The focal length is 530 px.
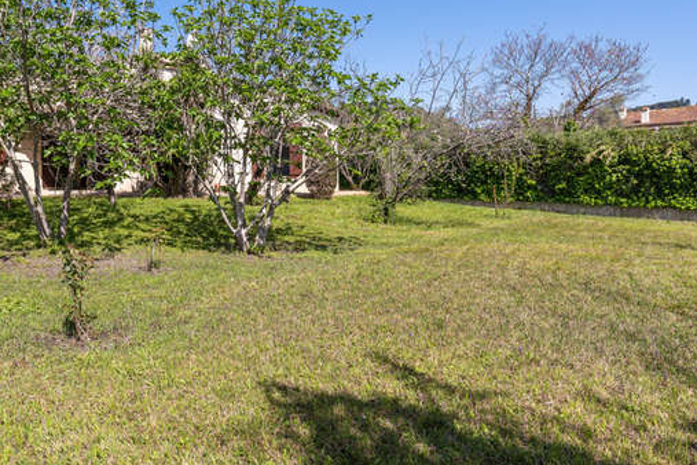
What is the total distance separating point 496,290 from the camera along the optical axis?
7.68 m

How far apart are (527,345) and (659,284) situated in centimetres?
365

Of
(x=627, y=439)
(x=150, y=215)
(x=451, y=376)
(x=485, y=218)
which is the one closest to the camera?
(x=627, y=439)

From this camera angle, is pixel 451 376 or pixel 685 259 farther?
pixel 685 259

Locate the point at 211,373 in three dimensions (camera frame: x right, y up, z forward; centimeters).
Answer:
(-123, -115, 437)

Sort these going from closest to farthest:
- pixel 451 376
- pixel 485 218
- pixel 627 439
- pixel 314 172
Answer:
pixel 627 439 < pixel 451 376 < pixel 314 172 < pixel 485 218

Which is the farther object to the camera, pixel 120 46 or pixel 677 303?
pixel 120 46

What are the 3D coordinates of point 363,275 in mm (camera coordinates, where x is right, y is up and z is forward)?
(43, -612, 8475)

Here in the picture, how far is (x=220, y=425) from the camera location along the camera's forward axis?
350 centimetres

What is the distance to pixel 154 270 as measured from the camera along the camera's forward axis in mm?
8236

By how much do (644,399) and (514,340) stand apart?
1.34m

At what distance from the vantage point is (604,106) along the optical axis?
35.5 m

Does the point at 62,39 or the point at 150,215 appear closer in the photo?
the point at 62,39

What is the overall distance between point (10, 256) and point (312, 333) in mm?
6630

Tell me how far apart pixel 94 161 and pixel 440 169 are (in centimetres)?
1514

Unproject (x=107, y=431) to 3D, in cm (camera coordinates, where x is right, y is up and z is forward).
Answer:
(-161, -128, 328)

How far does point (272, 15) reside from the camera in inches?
360

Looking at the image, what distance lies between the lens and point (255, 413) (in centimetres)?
372

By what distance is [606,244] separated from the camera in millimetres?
12226

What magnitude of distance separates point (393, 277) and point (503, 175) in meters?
15.7

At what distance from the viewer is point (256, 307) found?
6474mm

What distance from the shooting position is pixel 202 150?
9.81 meters

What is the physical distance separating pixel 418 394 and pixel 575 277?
203 inches
